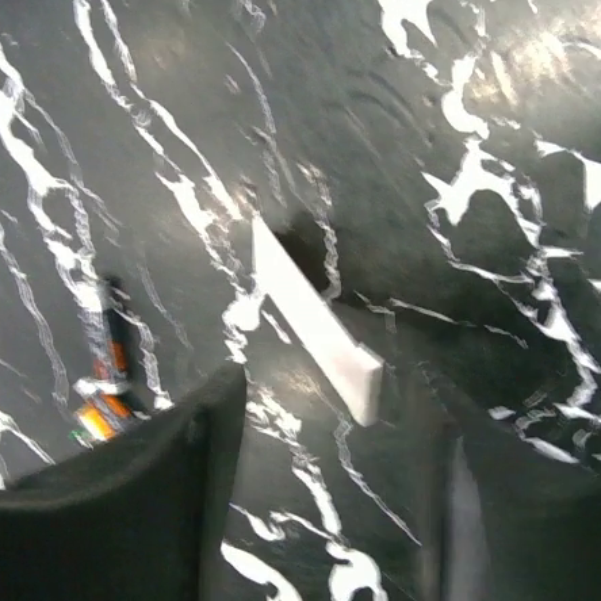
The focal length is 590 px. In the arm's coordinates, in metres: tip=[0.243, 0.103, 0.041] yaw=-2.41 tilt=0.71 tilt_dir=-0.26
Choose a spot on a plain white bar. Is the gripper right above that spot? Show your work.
Plain white bar: pixel (347, 360)
Spot straight below the gripper: (342, 360)
Gap right in the image: about 0.001 m
Gap up in the image: about 0.000 m
Image right, in the arm's axes = (cos(yaw), sin(yaw)) = (cos(-2.41), sin(-2.41)) = (-0.744, -0.668)
Image up, in the arm's axes = (-sin(yaw), cos(yaw)) = (0.668, -0.744)
Move = gap right * image right + gap up * image up = 0.001 * (-0.744, -0.668) + 0.000 * (0.668, -0.744) = (-0.001, -0.001) m
Target = tip + move = (0.243, 0.103) + (-0.001, -0.001) = (0.242, 0.102) m
Length of the move = sqrt((-0.001)^2 + (-0.001)^2) = 0.001 m
Lined up (within 0.02 m)? 0.001 < 0.02, so yes
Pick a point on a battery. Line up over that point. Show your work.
Battery: pixel (107, 330)
Spot straight below the gripper: (342, 360)
Gap right in the image: about -0.108 m
Gap up in the image: about -0.013 m (measured parallel to the ground, though from here the point appears above the landing spot)
Image right, in the arm's axes = (cos(yaw), sin(yaw)) = (cos(-2.41), sin(-2.41)) = (-0.744, -0.668)
Image up, in the arm's axes = (-sin(yaw), cos(yaw)) = (0.668, -0.744)
Move = gap right * image right + gap up * image up = -0.108 * (-0.744, -0.668) + (-0.013) * (0.668, -0.744) = (0.072, 0.082) m
Target = tip + move = (0.243, 0.103) + (0.072, 0.082) = (0.315, 0.185) m
Length of the move = sqrt(0.072^2 + 0.082^2) = 0.109 m
Lined up before moving (within 0.02 m)? 0.109 >= 0.02, so no
